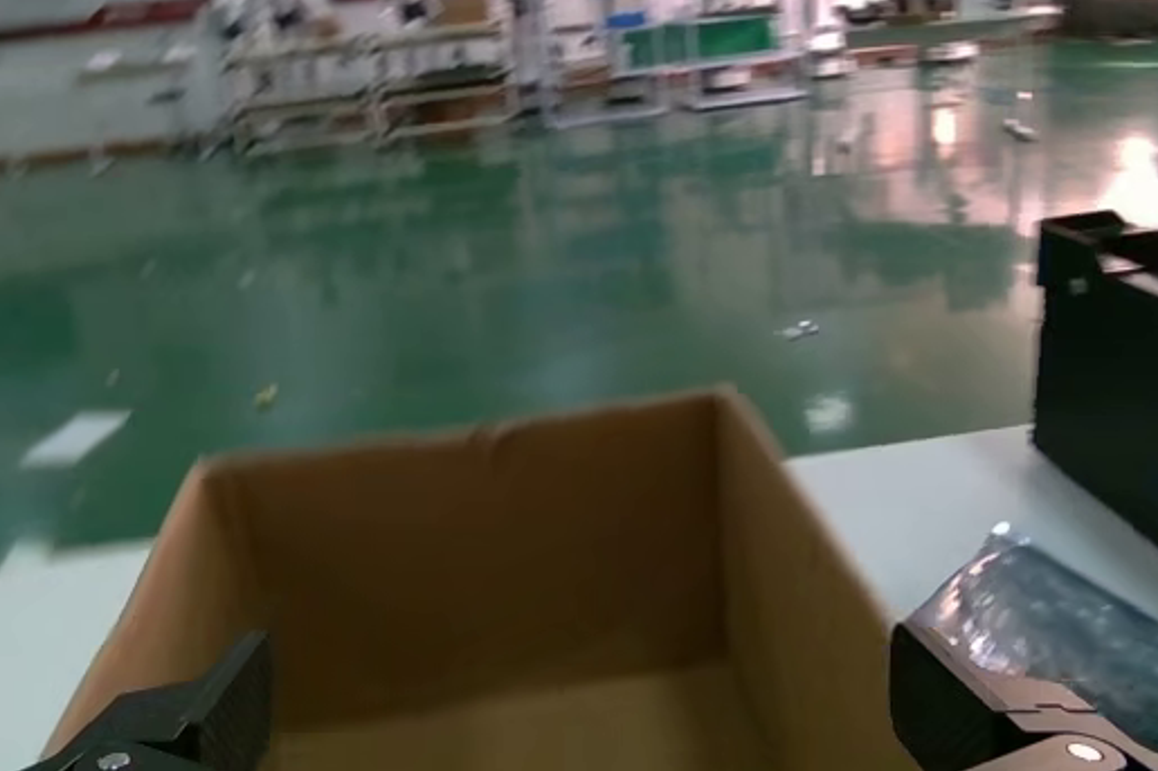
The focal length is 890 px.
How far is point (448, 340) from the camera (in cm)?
326.6
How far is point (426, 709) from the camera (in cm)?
44.1
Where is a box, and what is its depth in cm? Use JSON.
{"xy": [513, 578], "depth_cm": 42.5}
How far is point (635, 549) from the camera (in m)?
0.425
